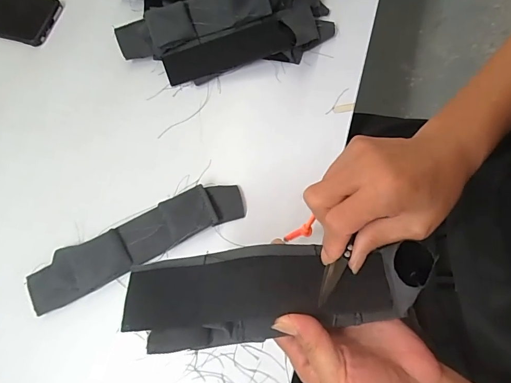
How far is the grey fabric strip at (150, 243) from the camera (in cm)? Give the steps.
Edges: (28, 294), (239, 188)
Real size ≈ 24.7 cm
Apparent size = √((239 - 28)² + (294 - 188)²) = 236 px
Focal length ≈ 360 px
Distance from the camera = focal length × real size / apparent size = 360 × 24.7 / 236 = 37.7 cm
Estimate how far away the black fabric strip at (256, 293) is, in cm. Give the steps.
Edges: (123, 312), (386, 276)
Real size ≈ 17.5 cm
Apparent size = √((386 - 123)² + (312 - 276)²) = 265 px
Distance from the camera = focal length × real size / apparent size = 360 × 17.5 / 265 = 23.8 cm
